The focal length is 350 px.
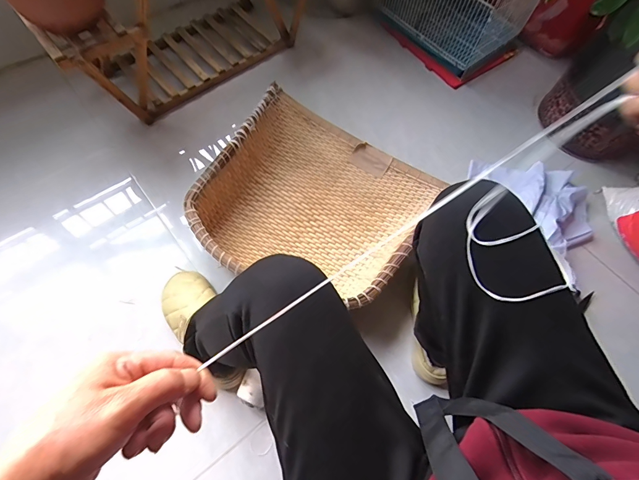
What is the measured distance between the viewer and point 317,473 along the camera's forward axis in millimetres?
326

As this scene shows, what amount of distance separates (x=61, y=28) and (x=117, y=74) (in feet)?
1.037

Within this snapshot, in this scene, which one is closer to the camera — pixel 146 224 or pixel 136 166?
pixel 146 224

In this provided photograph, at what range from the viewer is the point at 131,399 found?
0.700 feet

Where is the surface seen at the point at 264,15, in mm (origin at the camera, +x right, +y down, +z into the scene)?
(-208, -841, 1332)

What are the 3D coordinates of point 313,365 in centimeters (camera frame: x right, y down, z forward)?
(-0.6, 12.3, 34.8)

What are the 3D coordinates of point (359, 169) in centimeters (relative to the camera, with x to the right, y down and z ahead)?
(11.1, -19.6, 99.1)

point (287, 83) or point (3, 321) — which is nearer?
point (3, 321)

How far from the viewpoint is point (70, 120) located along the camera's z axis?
3.494ft

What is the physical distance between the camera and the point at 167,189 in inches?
43.25

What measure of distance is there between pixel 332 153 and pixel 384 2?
2.220ft

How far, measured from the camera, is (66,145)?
101.0 cm

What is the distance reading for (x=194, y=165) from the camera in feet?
3.723

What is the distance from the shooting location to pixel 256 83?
3.800 feet

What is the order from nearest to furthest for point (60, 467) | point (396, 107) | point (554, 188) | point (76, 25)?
point (60, 467) < point (76, 25) < point (554, 188) < point (396, 107)

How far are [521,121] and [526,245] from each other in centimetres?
90.6

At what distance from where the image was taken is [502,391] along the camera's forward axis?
390 millimetres

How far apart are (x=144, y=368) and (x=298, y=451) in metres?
0.176

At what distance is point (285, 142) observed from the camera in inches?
39.63

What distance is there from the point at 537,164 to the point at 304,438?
3.334 feet

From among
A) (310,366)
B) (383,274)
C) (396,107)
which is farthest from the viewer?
(396,107)

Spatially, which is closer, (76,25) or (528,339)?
(528,339)

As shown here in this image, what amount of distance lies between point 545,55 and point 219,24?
4.048ft
